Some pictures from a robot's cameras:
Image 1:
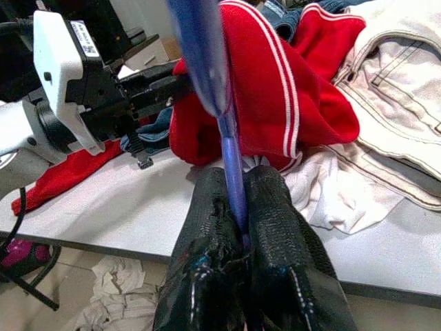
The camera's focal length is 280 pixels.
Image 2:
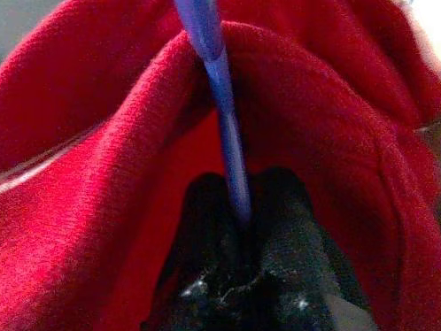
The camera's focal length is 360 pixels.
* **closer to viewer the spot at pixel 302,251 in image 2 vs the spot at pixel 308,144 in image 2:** The spot at pixel 302,251 in image 2.
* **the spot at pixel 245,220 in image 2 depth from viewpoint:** 7.2 cm.
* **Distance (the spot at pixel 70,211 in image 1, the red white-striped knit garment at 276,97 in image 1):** 35.9 cm.
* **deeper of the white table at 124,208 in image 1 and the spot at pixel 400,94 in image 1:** The white table at 124,208 in image 1.
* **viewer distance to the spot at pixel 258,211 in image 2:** 7.3 cm.
